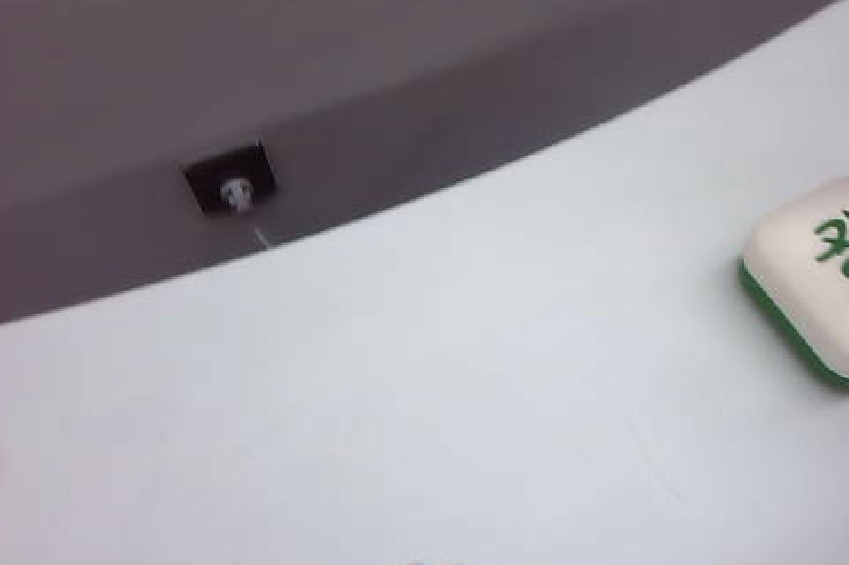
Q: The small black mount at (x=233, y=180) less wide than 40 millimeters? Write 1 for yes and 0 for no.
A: 0
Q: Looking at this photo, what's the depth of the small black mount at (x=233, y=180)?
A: 905 millimeters
